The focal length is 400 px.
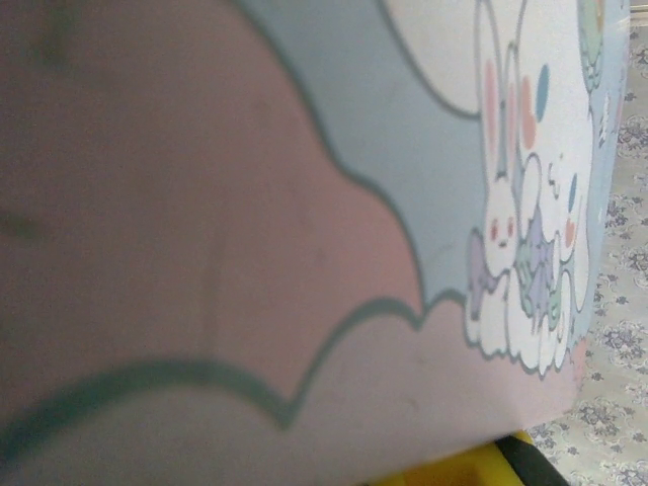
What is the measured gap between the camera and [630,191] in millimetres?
564

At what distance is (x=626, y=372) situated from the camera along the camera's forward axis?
547 mm

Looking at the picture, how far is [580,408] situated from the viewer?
1.876 ft

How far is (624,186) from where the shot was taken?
56.9 centimetres

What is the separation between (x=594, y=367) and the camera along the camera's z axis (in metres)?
0.567

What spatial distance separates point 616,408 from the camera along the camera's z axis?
0.549 meters

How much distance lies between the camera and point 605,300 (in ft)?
1.865

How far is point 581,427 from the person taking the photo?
568 mm

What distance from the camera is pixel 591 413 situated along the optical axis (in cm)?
56.3
